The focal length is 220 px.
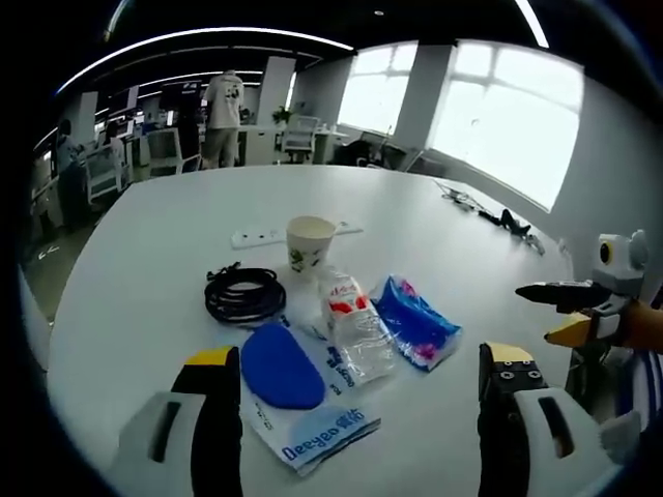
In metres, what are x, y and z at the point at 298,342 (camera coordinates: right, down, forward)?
(-0.064, 0.102, 0.237)

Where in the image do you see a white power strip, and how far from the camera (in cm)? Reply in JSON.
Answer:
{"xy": [259, 236], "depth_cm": 40.2}

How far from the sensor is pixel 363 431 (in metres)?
0.160

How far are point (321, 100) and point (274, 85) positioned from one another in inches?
51.00

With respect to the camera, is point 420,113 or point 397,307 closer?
point 397,307

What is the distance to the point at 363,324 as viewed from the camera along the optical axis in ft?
0.753

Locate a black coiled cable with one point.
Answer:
(246, 294)

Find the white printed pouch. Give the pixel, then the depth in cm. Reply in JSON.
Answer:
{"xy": [312, 430], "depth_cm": 15.2}

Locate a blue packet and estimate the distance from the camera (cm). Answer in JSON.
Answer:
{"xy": [415, 322], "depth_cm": 28.0}

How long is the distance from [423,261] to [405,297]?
17.2 centimetres

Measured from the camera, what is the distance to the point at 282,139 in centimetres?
262.0

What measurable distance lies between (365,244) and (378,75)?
3866 millimetres

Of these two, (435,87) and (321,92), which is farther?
(321,92)

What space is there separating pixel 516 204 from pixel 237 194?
234.0 centimetres

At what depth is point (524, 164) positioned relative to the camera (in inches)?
62.32

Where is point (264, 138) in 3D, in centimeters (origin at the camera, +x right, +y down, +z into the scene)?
(-119.6, -157.3, 247.1)

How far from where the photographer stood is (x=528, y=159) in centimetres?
152.8

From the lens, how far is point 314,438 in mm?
143

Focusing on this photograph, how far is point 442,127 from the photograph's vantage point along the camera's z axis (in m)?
2.249

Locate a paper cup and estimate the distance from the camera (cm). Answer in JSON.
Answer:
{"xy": [310, 241], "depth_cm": 29.1}

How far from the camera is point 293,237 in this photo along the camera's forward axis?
0.951 ft

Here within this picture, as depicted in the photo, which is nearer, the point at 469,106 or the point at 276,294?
the point at 276,294

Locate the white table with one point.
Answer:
[155, 268]
